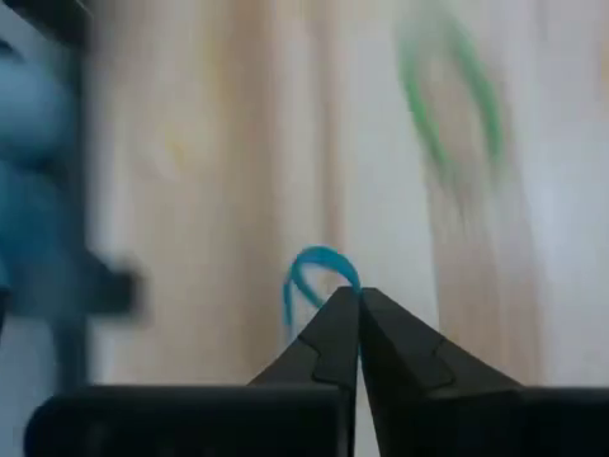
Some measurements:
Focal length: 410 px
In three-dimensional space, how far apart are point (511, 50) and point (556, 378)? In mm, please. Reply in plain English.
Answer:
Going straight from point (511, 50) to point (556, 378) covers 137 mm.
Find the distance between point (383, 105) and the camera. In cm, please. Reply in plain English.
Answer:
Seen from the camera, point (383, 105) lies at a depth of 17.8 cm.
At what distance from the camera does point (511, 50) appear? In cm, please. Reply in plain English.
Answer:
The z-distance from the camera to point (511, 50) is 17.5 cm.
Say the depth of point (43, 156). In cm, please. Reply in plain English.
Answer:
Looking through the camera, point (43, 156) is about 18.7 cm away.
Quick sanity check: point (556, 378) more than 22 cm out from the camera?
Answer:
No
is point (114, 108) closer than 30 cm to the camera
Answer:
Yes
